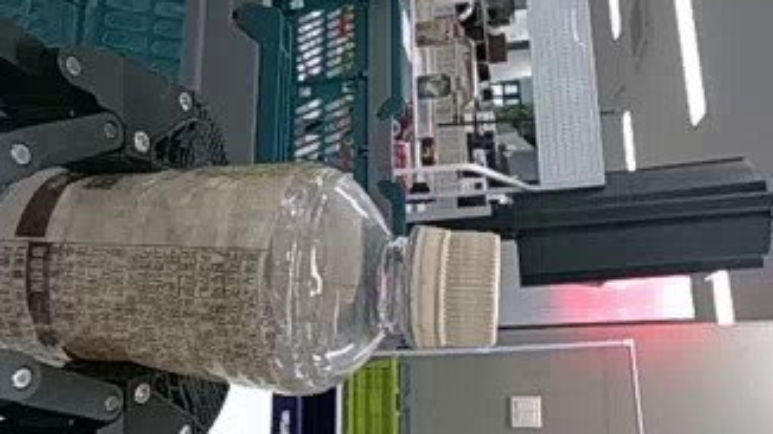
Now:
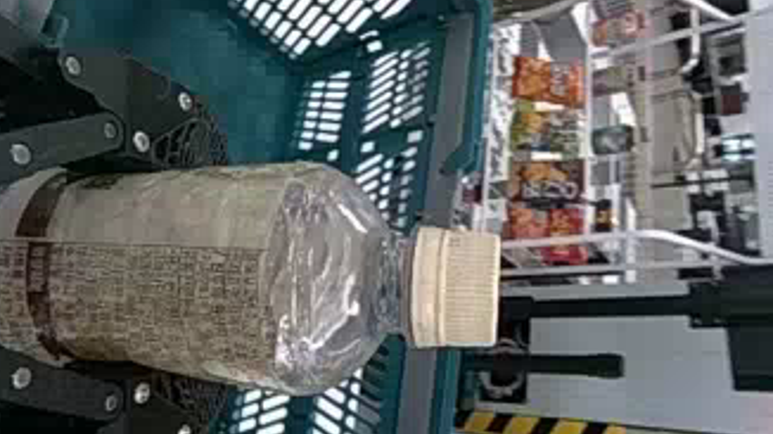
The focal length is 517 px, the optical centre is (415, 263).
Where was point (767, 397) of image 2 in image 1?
[539, 290]
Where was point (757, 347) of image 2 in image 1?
[538, 252]
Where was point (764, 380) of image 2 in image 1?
[543, 277]
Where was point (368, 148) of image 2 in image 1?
[306, 93]
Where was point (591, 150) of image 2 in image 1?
[416, 94]
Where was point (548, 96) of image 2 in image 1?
hidden
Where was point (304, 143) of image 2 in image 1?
hidden
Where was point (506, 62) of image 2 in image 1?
hidden
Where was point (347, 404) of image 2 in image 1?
hidden
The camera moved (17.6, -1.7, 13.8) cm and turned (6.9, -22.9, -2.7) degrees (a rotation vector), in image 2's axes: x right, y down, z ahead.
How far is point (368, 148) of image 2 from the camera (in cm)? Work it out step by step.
In image 1: (306, 93)
Lens distortion: small
Corrected for the turn = (306, 93) rotated by (-6.9, 22.9, 2.7) degrees = (522, 161)
Disparity in x = 522 - 368 = 154 px
Pixels from centre = 522 - 415 = 107 px
Depth = (focal length * move right - pixels from centre * move ahead) / disparity = (517 * 17.6 - 107 * 13.8) / 154 = (9099.2 - 1476.6) / 154 = 7622.6 / 154 = 49.5 cm
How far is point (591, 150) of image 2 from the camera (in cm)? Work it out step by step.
In image 1: (416, 94)
Lens distortion: small
Corrected for the turn = (416, 94) rotated by (-6.9, 22.9, 2.7) degrees = (638, 155)
Disparity in x = 638 - 591 = 47 px
Pixels from centre = 638 - 415 = 223 px
Depth = (focal length * move right - pixels from centre * move ahead) / disparity = (517 * 17.6 - 223 * 13.8) / 47 = (9099.2 - 3077.4) / 47 = 6021.8 / 47 = 128.1 cm
